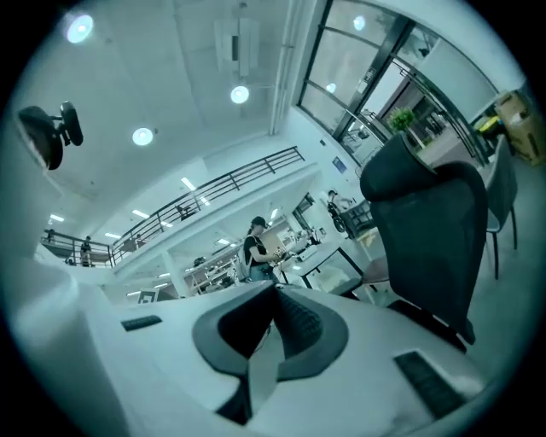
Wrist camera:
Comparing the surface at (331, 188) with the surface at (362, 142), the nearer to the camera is the surface at (362, 142).
